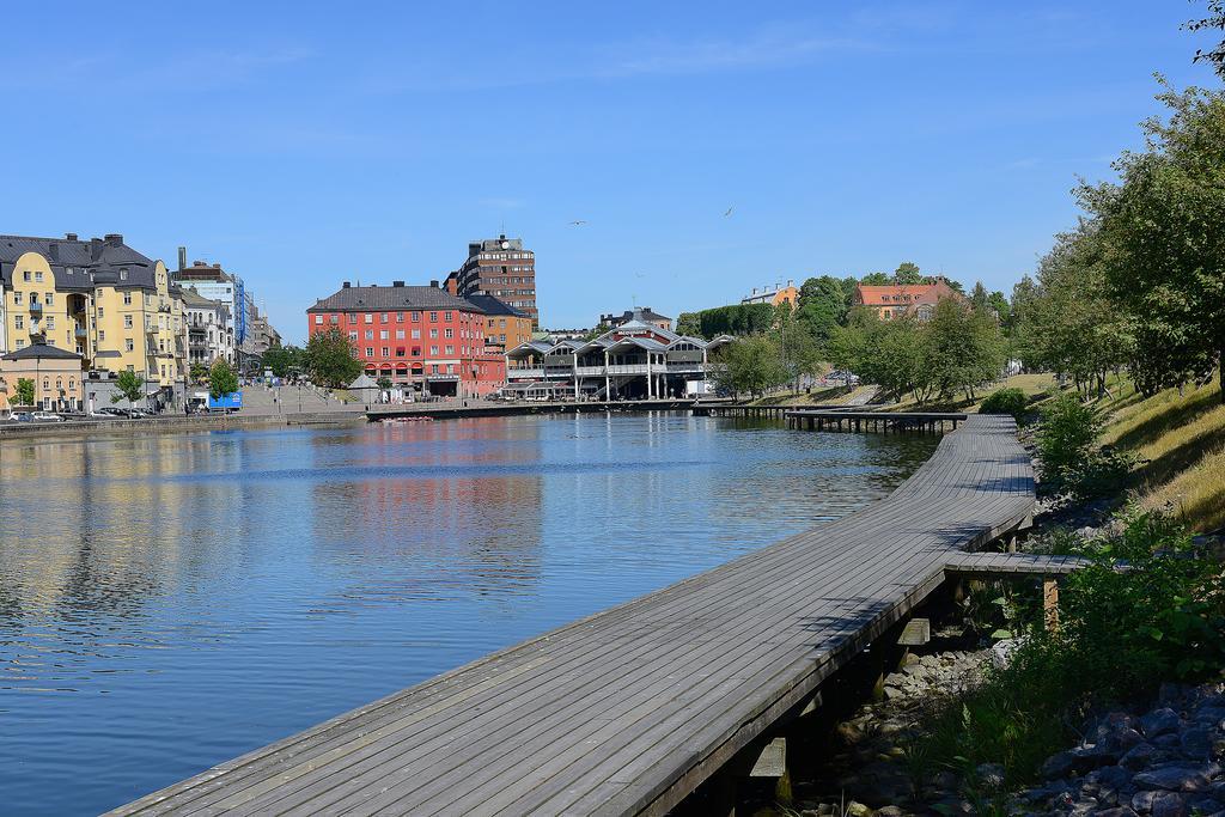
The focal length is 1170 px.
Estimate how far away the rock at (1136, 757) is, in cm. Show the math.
Edge pixels: (1119, 764), (1159, 753)
True size ~ 32.0 cm
Apparent size = sqrt((1159 - 1119)**2 + (764 - 753)**2) = 41 px
Distance from the camera = focal length * true size / apparent size = 1170 * 32.0 / 41 = 913.2 cm
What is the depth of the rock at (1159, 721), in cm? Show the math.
Edge pixels: (1141, 727), (1180, 716)
True size ~ 33.0 cm
Apparent size = sqrt((1180 - 1141)**2 + (727 - 716)**2) = 41 px
Distance from the camera = focal length * true size / apparent size = 1170 * 33.0 / 41 = 941.7 cm
